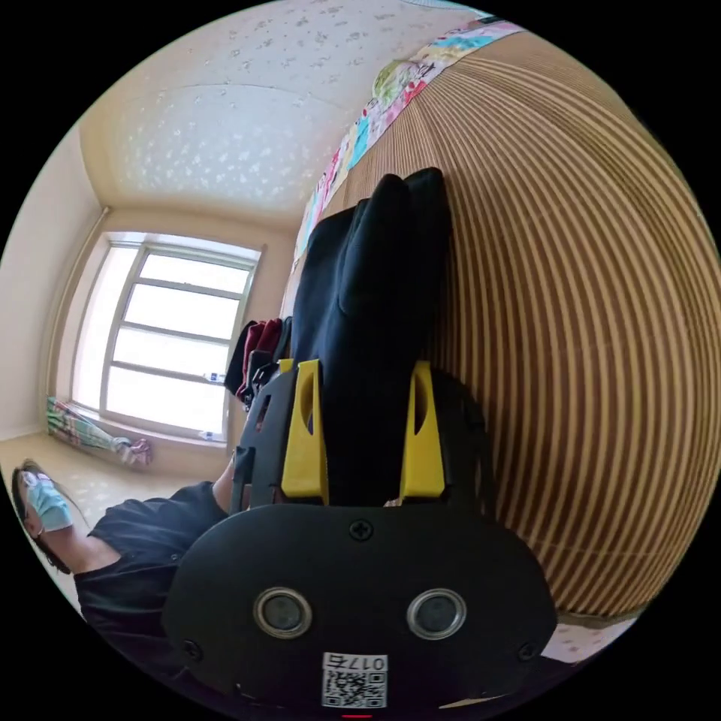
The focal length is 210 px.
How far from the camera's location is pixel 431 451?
0.235 ft

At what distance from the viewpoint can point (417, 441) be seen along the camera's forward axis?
75 mm

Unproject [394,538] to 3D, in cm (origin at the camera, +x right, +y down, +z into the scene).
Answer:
(0.8, 4.2, 4.2)

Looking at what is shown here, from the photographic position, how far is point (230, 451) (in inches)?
62.19

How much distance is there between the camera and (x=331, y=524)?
0.148 feet

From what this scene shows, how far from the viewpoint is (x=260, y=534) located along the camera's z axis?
4.1 cm

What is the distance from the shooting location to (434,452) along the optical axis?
0.233ft

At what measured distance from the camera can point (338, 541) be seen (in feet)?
0.137

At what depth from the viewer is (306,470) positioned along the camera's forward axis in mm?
66

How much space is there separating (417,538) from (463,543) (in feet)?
0.040

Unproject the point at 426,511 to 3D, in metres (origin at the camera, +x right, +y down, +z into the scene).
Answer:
(0.017, 0.038, 0.048)

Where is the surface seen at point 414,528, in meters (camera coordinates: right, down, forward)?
(0.013, 0.041, 0.044)

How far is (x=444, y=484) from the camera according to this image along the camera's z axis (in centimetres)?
6.2

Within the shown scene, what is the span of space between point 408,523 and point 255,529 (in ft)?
0.132
